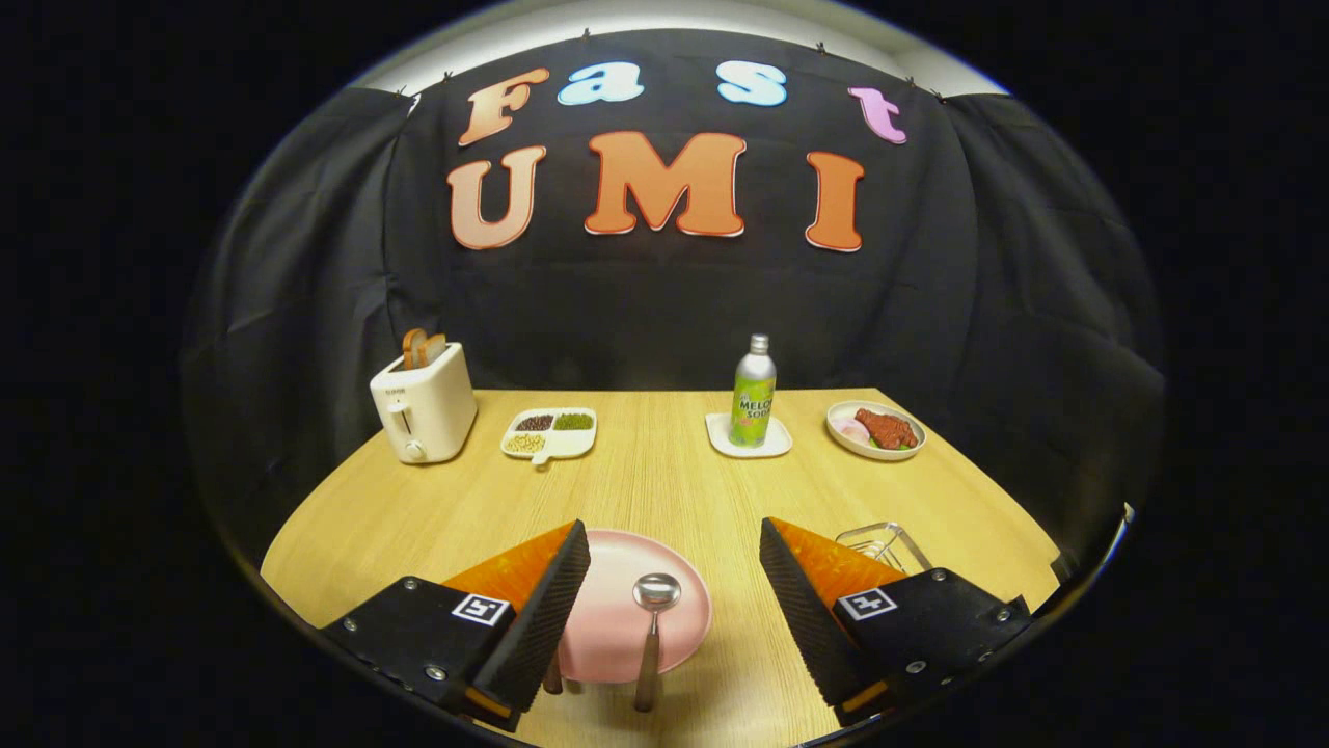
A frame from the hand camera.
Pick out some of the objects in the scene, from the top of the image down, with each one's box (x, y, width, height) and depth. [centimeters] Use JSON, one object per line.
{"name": "orange letter", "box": [585, 132, 160, 105], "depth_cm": 60.1}
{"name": "orange letter", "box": [446, 145, 100, 105], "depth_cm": 66.6}
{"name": "orange letter", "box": [805, 152, 60, 100], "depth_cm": 64.8}
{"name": "green bottle", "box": [729, 335, 47, 113], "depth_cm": 47.3}
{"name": "white toaster", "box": [370, 342, 108, 121], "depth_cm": 40.4}
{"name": "white divided plate", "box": [499, 407, 99, 58], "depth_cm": 51.4}
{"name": "brown meat", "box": [855, 408, 62, 42], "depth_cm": 49.8}
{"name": "white divided plate", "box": [705, 413, 87, 45], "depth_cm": 53.9}
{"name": "metal wire rack", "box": [835, 522, 97, 53], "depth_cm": 30.4}
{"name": "pink plate", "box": [559, 529, 152, 155], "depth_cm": 22.0}

